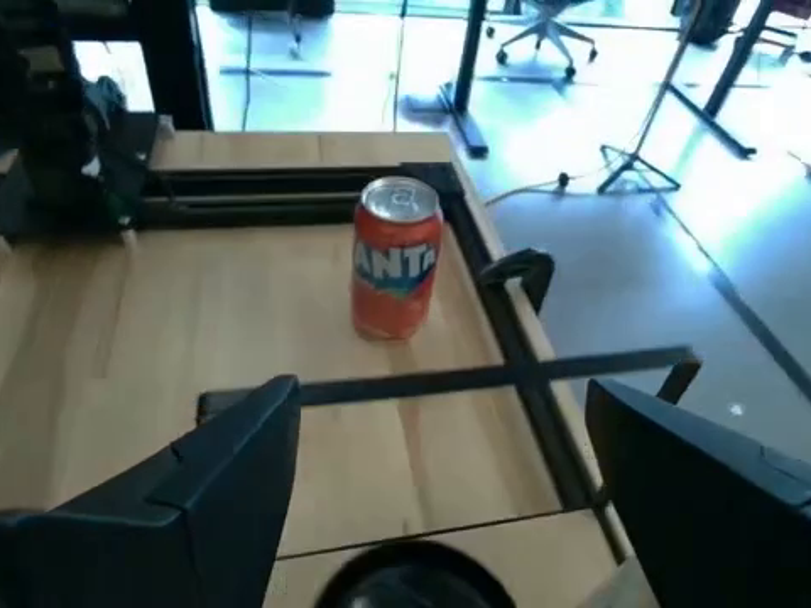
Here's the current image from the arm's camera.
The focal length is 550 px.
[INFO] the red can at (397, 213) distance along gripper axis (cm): 27.9
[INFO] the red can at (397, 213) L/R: left
